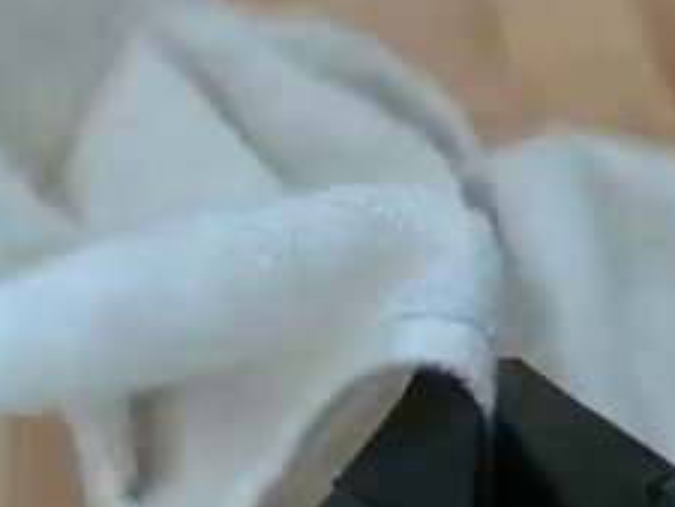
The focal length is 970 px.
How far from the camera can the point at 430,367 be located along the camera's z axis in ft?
0.342

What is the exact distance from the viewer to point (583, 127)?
328 millimetres

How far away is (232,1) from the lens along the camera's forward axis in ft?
1.295

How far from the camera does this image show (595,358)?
255mm

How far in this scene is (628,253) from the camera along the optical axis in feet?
0.898

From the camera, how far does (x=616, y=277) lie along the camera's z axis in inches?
10.55

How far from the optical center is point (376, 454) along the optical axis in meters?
0.081

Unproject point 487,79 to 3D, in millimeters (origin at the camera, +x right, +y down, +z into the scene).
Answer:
(54, -63, 348)

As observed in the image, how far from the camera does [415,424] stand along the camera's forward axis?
87mm

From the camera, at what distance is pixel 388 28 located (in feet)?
1.215

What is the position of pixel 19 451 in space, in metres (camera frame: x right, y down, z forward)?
(-0.099, 0.062, 0.307)

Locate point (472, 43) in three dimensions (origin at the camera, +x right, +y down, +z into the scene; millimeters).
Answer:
(50, -78, 358)
